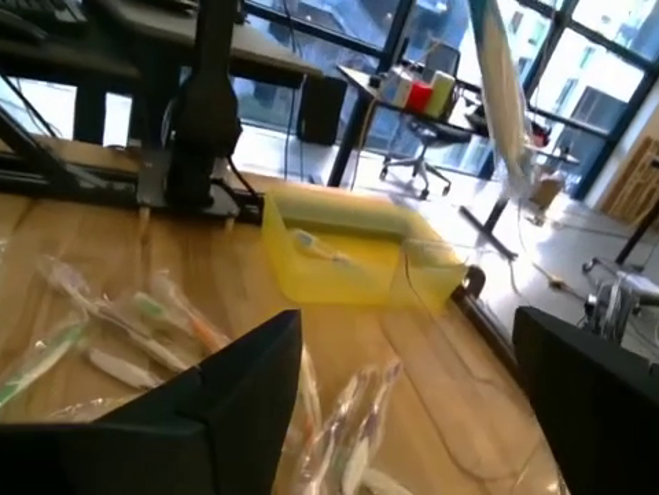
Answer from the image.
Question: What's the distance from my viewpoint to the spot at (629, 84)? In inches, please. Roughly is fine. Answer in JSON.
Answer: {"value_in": 168}

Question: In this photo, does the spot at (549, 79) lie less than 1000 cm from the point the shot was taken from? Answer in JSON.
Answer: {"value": true}

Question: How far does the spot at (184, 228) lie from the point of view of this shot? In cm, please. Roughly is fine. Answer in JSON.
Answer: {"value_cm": 59}

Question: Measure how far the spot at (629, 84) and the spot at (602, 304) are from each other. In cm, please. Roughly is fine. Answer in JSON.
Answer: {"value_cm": 368}

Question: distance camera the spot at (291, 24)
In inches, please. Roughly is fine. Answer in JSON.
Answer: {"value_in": 139}

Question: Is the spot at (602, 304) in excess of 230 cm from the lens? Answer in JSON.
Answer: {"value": false}

